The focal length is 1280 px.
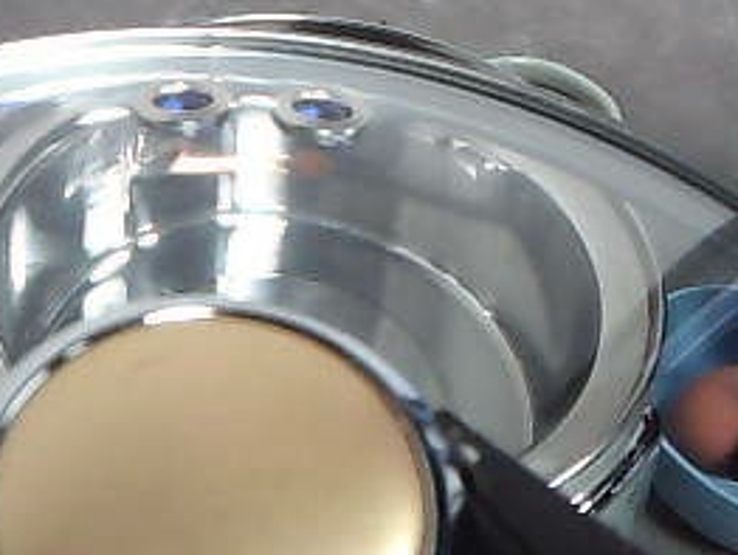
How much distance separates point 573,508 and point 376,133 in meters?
0.095

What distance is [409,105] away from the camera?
0.197 meters

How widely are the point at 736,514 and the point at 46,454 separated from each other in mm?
413

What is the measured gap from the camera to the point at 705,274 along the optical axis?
195 millimetres

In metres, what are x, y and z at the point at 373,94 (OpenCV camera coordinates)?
(0.001, -0.028, 0.197)

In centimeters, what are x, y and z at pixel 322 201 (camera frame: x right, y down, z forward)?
(-0.7, -1.2, 19.7)

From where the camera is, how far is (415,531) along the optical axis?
101 millimetres

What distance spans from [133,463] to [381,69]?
110 mm

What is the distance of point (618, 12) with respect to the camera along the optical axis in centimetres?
74.8

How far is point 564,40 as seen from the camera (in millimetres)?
726

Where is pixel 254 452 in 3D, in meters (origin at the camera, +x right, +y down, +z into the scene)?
(-0.009, 0.014, 0.104)

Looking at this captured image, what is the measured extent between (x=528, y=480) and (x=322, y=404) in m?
0.021

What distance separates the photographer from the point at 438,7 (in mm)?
737

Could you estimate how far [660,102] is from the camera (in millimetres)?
695

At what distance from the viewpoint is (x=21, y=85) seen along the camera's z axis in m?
0.190

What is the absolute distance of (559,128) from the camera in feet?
0.657
